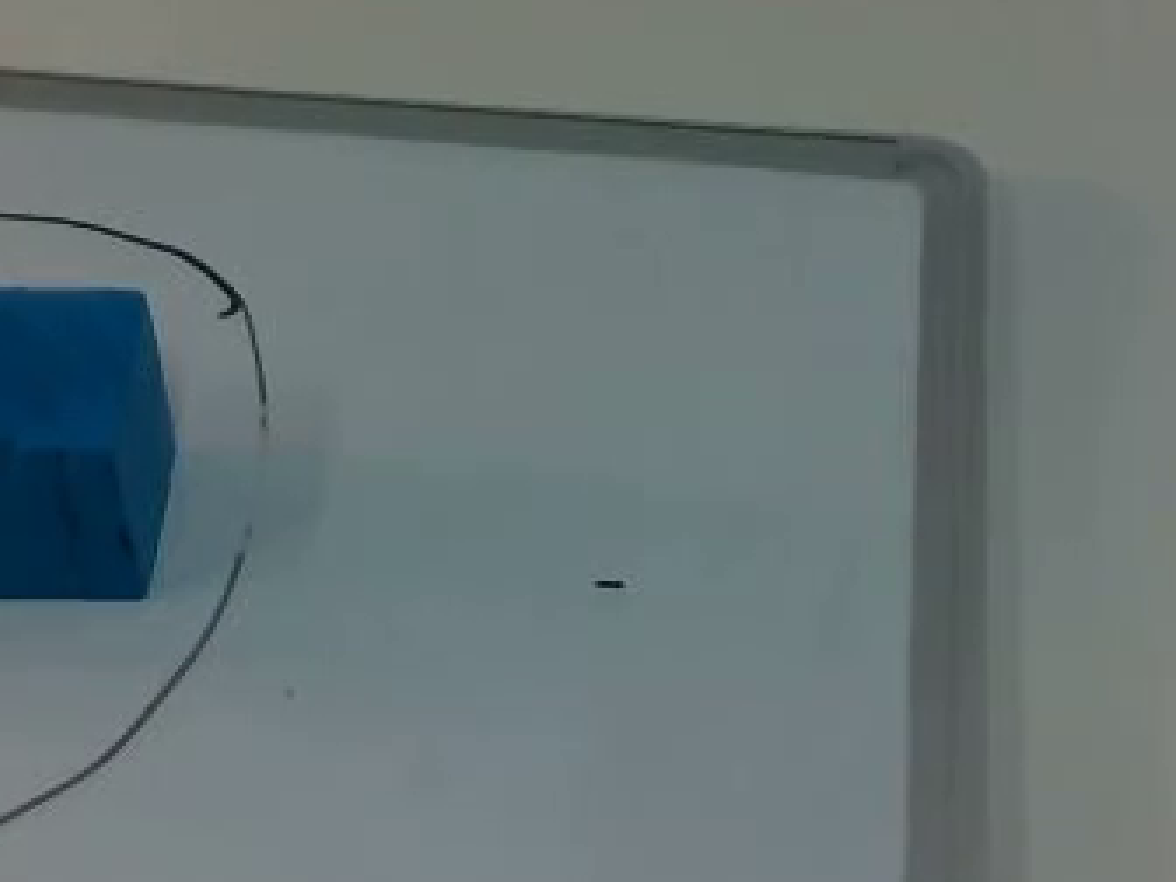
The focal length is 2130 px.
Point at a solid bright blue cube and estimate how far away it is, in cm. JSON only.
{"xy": [22, 432], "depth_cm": 44.8}
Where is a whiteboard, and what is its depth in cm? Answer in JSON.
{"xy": [561, 708], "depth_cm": 46.6}
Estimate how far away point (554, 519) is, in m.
0.502
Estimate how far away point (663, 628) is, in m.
0.481
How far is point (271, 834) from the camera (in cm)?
44.4
